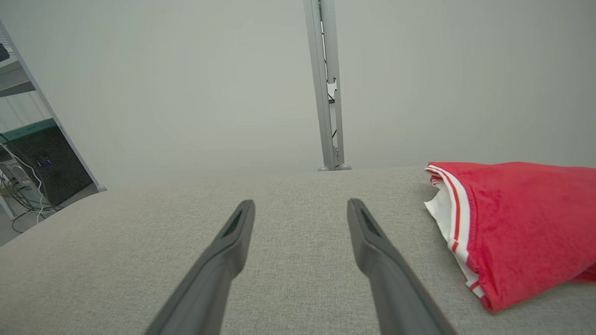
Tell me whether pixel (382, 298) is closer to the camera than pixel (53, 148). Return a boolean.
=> True
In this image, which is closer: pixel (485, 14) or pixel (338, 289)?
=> Going with pixel (338, 289).
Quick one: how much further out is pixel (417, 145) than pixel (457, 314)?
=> Pixel (417, 145) is farther by 0.461 meters.
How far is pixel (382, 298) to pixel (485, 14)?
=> 0.660 meters
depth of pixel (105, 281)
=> It's about 0.273 meters away.
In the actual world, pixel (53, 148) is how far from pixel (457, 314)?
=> They're about 1.558 meters apart.
